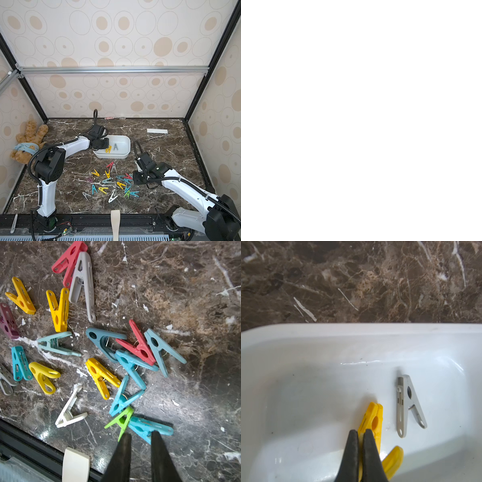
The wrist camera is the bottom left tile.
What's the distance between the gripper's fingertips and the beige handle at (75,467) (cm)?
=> 20.8 centimeters
